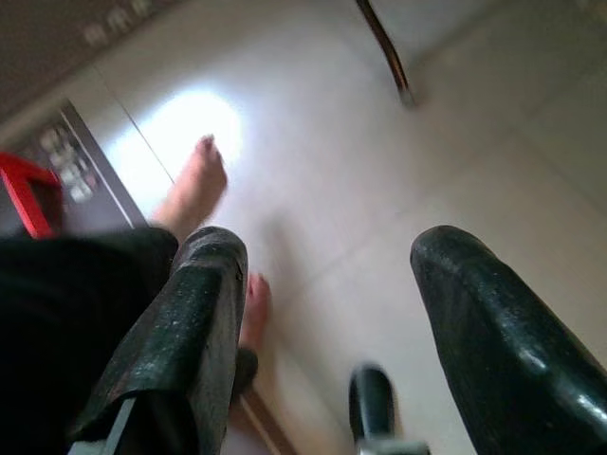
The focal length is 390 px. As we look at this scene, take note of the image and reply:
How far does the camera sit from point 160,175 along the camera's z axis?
0.784 m

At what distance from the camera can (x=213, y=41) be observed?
0.863m

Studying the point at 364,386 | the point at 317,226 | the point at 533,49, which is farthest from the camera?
the point at 533,49

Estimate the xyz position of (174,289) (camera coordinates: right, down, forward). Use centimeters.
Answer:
(-2.4, 1.2, 7.1)

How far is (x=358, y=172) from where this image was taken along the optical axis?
2.413ft

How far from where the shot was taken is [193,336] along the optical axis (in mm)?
60

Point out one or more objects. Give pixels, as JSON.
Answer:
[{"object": "dark trouser leg", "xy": [67, 322]}]

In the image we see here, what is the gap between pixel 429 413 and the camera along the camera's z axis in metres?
0.602

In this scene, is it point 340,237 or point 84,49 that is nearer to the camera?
point 340,237

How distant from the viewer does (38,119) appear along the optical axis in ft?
2.836

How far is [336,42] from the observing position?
0.833 meters

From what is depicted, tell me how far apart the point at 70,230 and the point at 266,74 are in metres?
0.518

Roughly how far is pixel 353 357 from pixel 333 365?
35 millimetres

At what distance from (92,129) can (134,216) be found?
0.788 feet

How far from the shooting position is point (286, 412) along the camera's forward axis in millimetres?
622

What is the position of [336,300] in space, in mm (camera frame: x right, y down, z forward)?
(52, 127, 666)

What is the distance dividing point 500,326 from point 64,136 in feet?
3.232

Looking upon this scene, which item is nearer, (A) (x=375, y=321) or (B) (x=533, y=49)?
(A) (x=375, y=321)
